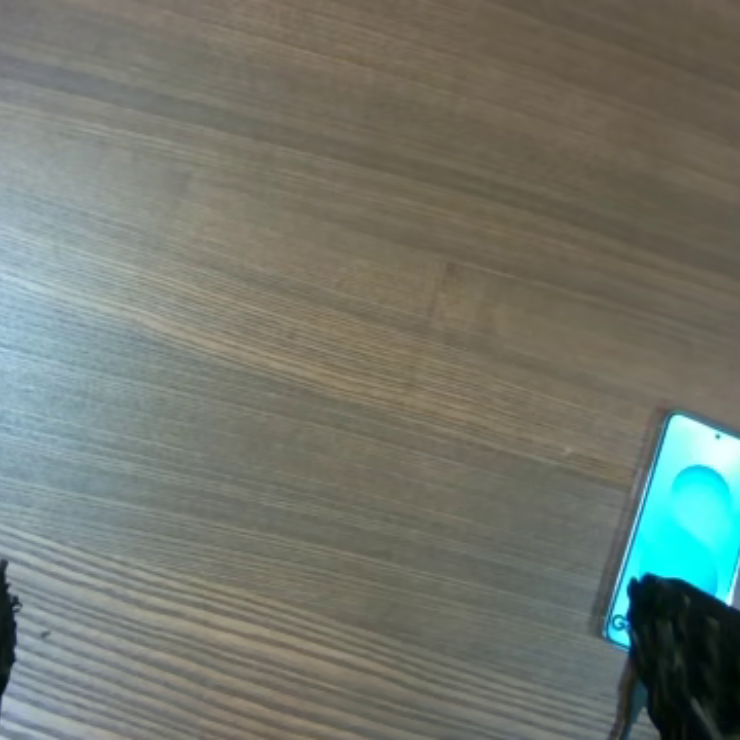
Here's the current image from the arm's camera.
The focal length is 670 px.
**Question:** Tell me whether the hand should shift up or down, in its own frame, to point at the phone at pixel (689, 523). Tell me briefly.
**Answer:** It's down.

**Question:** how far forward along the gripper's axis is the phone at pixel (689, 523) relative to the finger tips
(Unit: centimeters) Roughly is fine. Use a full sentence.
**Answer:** The approach depth from the fingertips to the phone at pixel (689, 523) is about 25 cm.

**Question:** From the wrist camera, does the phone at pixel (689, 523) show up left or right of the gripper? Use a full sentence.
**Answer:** Compared with the jaws, the phone at pixel (689, 523) is off to the right.

